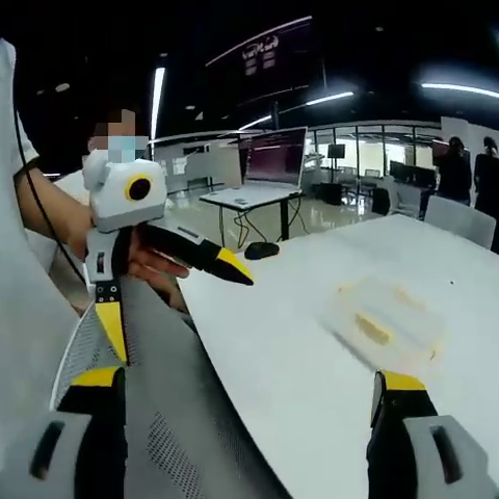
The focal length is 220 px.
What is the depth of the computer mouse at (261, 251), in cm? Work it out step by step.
True size ≈ 9.7 cm
Edge pixels: (245, 251), (279, 251)
Apparent size = 279 - 245 = 34 px
Distance from the camera = focal length × true size / apparent size = 220 × 9.7 / 34 = 62.8 cm
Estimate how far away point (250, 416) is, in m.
0.22
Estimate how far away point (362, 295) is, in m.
0.41
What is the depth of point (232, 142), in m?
4.91
